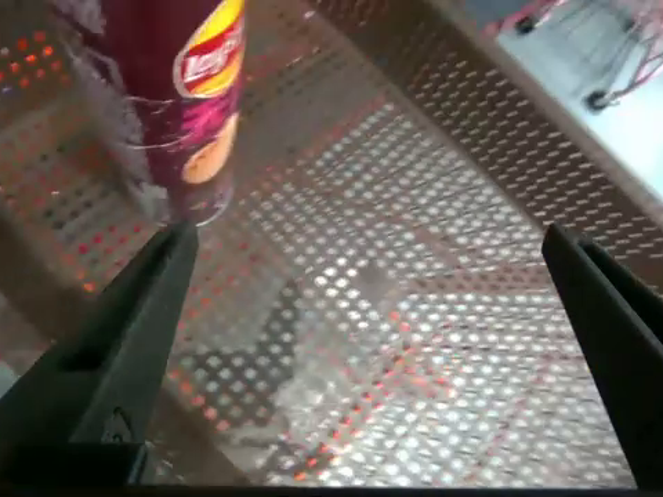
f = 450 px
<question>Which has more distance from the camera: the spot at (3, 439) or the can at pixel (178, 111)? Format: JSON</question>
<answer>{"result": "can at pixel (178, 111)"}</answer>
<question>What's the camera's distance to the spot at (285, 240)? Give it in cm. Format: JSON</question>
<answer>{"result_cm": 34.0}</answer>
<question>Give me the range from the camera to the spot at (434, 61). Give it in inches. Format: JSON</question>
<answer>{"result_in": 14.6}</answer>
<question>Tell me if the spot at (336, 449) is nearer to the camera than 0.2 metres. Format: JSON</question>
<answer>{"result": false}</answer>
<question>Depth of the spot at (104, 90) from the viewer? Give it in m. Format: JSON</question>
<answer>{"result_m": 0.181}</answer>
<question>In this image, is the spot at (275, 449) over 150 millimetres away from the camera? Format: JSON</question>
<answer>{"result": true}</answer>
